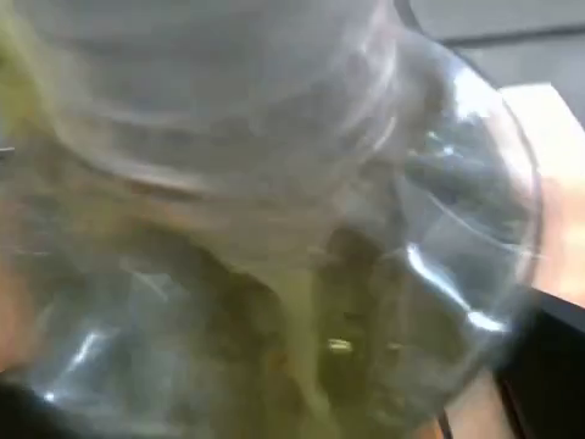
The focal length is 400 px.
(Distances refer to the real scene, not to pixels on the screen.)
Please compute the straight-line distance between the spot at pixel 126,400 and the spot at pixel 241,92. around 14.0 centimetres
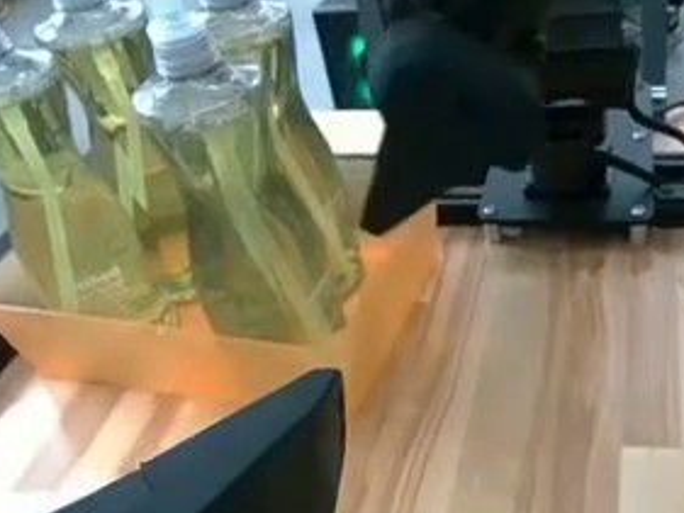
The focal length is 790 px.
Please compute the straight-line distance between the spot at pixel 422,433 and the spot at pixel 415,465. around 2.3 centimetres
